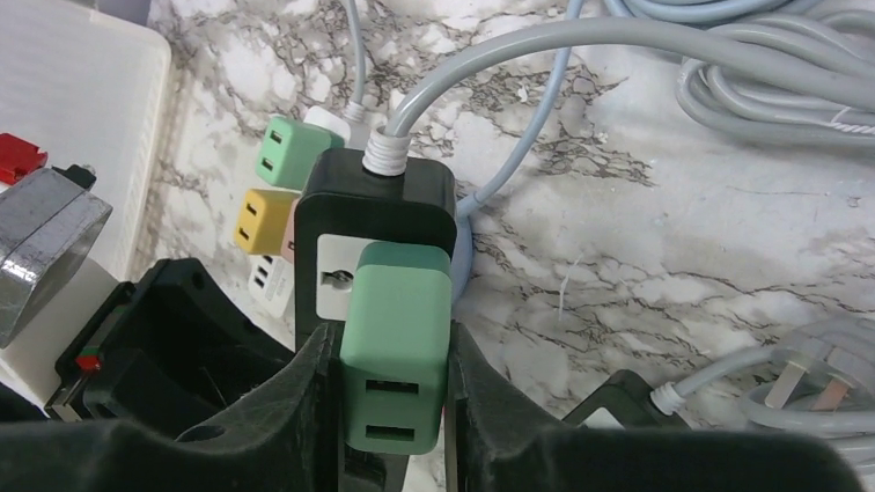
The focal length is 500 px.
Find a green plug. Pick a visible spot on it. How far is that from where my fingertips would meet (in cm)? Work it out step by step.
Where the fingertips would meet: at (397, 334), depth ≈ 14.9 cm
Green plug: at (396, 328), depth ≈ 11.8 cm
Ahead = object depth − fingertip depth = 11.8 − 14.9 = -3.1 cm
Right of the fingertips ≈ 0.1 cm
Down from the fingertips ≈ -0.5 cm
Straight-line distance = √(ahead² + right² + down²) = √((-3.1)² + 0.1² + (-0.5)²) = 3.1 cm
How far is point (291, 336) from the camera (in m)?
0.421
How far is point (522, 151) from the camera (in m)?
0.279
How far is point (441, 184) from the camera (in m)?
0.155
